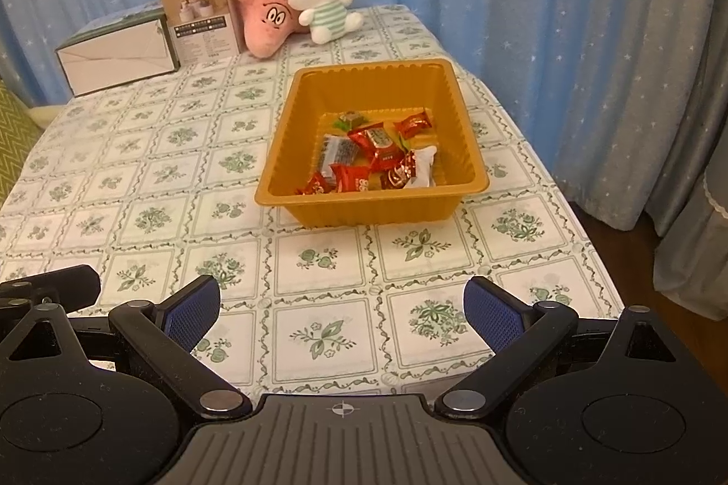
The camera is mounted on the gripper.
Prompt: Is the width of the orange tray at pixel (387, 92) shorter than 10 centimetres?
Response: nope

Prompt: How far should the orange tray at pixel (387, 92) move left/right, up/down and forward/back, in the camera's frame, to reach where the red foil candy at pixel (409, 127) is?
Response: right 2.2 centimetres / down 5.6 centimetres / back 4.6 centimetres

